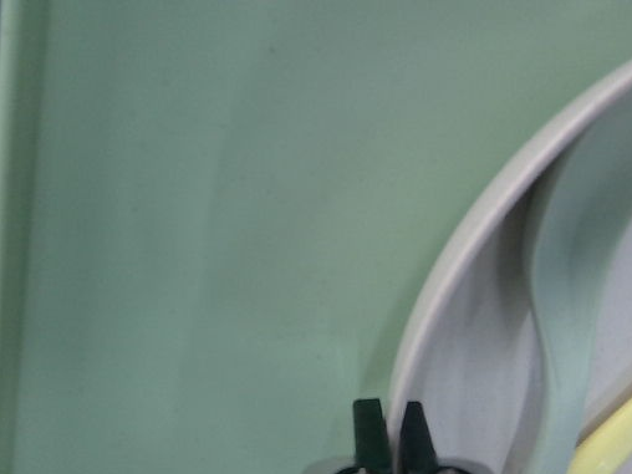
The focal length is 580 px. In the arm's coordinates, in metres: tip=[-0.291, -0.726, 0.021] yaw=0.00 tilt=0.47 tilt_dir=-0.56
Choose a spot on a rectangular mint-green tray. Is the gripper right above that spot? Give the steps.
Rectangular mint-green tray: pixel (233, 183)
Where the gripper would land: (364, 403)
Offset right in the image ≈ -0.031 m
Offset up in the image ≈ 0.070 m
Image right, in the arm's axes = (cos(yaw), sin(yaw)) = (cos(0.00), sin(0.00)) = (1.000, 0.000)
Image up, in the arm's axes = (-sin(yaw), cos(yaw)) = (0.000, 1.000)
Move = offset right · image right + offset up · image up = -0.031 · (1.000, 0.000) + 0.070 · (0.000, 1.000) = (-0.031, 0.070) m
New position = tip + move = (-0.291, -0.726) + (-0.031, 0.070) = (-0.322, -0.656) m
Distance to move = √((-0.031)² + 0.070²) = 0.077 m
Lined up (within 0.02 m)? 0.077 ≥ 0.02, so no
